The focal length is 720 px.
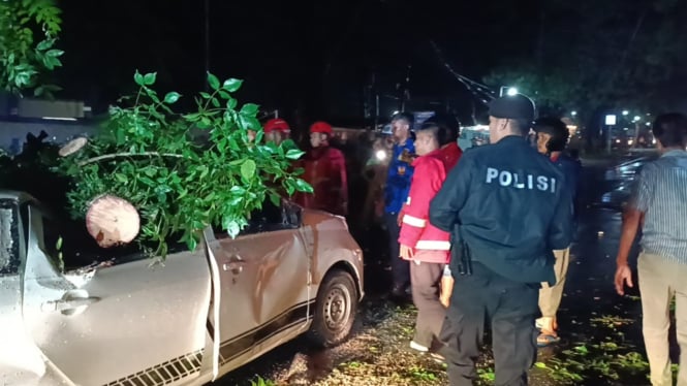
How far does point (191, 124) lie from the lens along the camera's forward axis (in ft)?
12.7

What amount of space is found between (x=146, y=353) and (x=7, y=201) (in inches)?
38.5

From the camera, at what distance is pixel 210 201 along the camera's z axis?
3650mm

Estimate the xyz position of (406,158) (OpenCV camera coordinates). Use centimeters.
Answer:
(57, -32, 658)

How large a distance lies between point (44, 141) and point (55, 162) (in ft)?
2.04

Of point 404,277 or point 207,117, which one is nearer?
point 207,117

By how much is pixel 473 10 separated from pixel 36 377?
874 inches

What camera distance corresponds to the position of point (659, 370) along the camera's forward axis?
4.53m

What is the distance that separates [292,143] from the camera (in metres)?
3.69

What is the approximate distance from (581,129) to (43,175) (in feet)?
170

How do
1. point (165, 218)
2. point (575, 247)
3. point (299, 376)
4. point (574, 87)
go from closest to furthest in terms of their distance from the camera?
point (165, 218) → point (299, 376) → point (575, 247) → point (574, 87)

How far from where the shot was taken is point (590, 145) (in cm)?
5166

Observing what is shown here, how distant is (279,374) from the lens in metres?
5.17

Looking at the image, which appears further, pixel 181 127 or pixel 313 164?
pixel 313 164

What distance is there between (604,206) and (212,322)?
14.4 meters

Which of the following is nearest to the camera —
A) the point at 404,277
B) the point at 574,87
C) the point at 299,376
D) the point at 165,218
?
the point at 165,218

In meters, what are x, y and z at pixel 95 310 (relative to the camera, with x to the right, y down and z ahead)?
(-1.12, 0.53, 3.25)

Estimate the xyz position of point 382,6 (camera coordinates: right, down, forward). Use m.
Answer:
(0.96, -4.56, 17.64)

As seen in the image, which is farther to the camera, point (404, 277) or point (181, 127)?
point (404, 277)

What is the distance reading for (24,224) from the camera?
3098 mm

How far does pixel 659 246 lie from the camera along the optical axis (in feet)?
14.2

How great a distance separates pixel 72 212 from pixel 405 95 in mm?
19028

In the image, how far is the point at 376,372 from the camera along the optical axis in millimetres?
5109
